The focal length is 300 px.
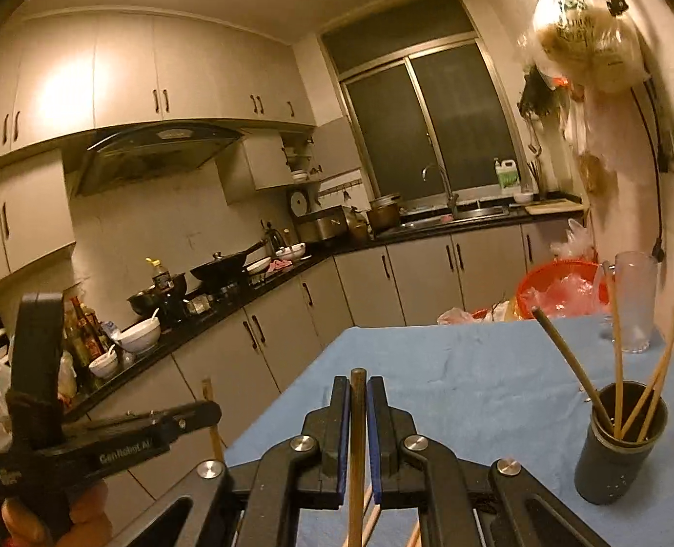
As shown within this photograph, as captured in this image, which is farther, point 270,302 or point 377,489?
point 270,302

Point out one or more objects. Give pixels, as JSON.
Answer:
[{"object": "dark cylindrical holder", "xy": [618, 445]}, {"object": "glass", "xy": [635, 303]}]

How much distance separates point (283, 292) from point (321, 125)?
1.48m

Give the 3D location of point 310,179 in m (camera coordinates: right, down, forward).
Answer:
(-0.213, -0.753, 2.294)

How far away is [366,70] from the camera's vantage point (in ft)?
6.43

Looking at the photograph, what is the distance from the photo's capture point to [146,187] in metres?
1.40

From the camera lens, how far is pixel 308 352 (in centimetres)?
154.3

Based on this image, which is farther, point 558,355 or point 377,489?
point 558,355

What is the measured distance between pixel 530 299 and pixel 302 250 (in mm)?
1351

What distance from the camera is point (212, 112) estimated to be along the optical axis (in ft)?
4.49

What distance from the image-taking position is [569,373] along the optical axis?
33.2 centimetres

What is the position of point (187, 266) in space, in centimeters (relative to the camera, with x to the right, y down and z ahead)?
(-87.0, -5.9, 159.2)

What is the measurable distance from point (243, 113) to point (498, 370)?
1813 millimetres

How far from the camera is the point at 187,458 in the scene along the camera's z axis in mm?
861

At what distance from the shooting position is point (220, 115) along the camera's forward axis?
4.661 ft

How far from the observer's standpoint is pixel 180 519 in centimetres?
4.5

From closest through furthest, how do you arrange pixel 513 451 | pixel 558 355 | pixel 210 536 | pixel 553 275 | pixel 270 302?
pixel 210 536
pixel 513 451
pixel 558 355
pixel 553 275
pixel 270 302

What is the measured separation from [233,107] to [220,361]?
4.595ft
